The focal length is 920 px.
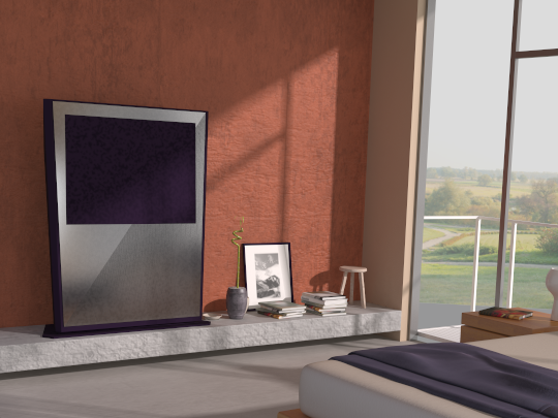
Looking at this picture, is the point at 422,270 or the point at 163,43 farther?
the point at 422,270

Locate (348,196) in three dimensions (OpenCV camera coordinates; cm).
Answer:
(62, -11, 812)

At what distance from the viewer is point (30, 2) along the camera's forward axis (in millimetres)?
6510

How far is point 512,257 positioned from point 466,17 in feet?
57.0

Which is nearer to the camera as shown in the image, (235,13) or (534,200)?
(235,13)

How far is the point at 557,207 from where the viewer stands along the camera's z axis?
24088mm

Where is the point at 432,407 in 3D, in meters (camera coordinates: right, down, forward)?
(0.63, 0.82, 3.69)

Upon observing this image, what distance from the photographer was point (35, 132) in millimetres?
6585

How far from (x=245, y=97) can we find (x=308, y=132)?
0.68 m

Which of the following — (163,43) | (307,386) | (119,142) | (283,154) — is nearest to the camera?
(307,386)

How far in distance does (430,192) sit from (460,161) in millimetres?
1150

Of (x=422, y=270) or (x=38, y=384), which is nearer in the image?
(x=38, y=384)

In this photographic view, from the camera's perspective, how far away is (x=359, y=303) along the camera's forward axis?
807 centimetres

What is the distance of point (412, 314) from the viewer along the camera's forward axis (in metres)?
7.84

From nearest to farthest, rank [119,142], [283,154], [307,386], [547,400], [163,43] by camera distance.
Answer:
1. [547,400]
2. [307,386]
3. [119,142]
4. [163,43]
5. [283,154]

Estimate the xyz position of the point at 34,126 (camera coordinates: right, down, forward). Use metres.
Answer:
(-1.68, -0.57, 6.58)

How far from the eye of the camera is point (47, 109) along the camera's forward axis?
6.24 metres

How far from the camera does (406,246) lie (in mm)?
7772

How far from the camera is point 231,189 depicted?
747 centimetres

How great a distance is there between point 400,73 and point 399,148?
2.07 feet

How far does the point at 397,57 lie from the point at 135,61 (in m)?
2.26

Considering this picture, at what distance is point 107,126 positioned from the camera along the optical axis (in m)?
6.44

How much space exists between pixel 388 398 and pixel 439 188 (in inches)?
825
